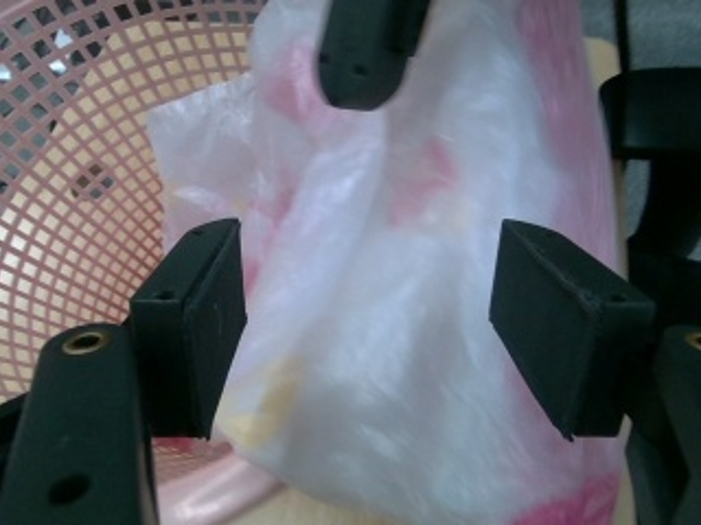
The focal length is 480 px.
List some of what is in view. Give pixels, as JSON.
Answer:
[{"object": "bag", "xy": [391, 329]}]

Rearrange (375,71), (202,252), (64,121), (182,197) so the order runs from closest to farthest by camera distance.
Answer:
(202,252) < (375,71) < (64,121) < (182,197)

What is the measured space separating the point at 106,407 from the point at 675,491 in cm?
7.4

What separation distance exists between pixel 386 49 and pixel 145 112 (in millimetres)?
224

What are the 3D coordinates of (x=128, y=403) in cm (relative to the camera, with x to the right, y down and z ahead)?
(-2.9, 1.8, 6.0)

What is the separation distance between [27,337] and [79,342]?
24.3 centimetres

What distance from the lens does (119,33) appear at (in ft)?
0.85

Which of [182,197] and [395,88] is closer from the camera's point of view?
[395,88]

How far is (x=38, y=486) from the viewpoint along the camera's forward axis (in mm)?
49

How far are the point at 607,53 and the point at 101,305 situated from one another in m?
0.46

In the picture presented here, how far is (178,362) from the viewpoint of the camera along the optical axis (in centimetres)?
7.8

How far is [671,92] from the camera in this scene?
385 millimetres

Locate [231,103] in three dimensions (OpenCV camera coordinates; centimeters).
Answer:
(-7.0, -9.3, 27.6)

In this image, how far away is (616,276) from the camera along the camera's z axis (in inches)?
3.32

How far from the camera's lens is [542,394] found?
0.298 ft

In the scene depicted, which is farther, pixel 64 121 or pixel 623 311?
pixel 64 121

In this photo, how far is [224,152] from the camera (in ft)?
0.94

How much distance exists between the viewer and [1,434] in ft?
0.23
